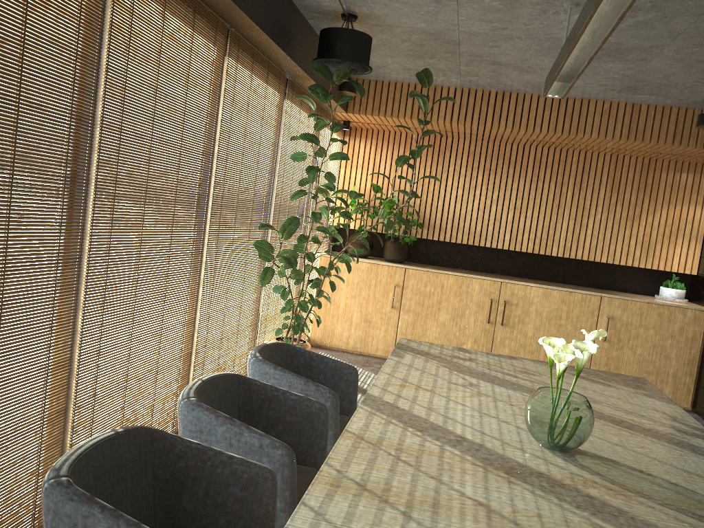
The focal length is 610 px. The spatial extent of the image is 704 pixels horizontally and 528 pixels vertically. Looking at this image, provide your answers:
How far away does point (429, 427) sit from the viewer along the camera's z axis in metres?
2.74

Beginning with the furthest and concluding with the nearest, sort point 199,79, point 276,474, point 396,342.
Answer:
1. point 396,342
2. point 199,79
3. point 276,474

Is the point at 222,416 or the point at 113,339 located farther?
the point at 113,339

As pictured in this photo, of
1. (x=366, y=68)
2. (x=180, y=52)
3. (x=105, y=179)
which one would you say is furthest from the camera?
(x=366, y=68)

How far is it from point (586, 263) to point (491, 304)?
1.66 meters

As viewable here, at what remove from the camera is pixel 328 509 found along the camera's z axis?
1.87 metres

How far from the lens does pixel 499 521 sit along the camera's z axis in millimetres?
1937

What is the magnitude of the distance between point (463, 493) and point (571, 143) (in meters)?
6.35

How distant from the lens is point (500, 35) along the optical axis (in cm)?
515

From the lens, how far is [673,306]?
7.43m

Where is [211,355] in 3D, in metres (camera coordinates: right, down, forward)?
(-1.15, 0.74, 4.97)

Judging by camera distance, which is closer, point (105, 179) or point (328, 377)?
point (105, 179)

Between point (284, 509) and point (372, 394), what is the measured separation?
767 millimetres

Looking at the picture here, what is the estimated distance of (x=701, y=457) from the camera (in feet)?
9.27

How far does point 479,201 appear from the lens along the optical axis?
28.1ft

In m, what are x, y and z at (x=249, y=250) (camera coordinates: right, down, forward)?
(-0.93, -0.12, 5.51)

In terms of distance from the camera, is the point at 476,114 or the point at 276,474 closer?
the point at 276,474

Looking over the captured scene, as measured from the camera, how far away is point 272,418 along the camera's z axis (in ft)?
10.6

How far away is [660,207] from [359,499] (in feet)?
24.1

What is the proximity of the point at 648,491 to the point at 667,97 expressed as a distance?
5387 millimetres

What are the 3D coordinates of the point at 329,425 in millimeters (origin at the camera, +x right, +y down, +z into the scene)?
(-128, 922, 3485)

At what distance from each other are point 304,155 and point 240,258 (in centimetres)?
134

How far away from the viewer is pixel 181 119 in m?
3.95
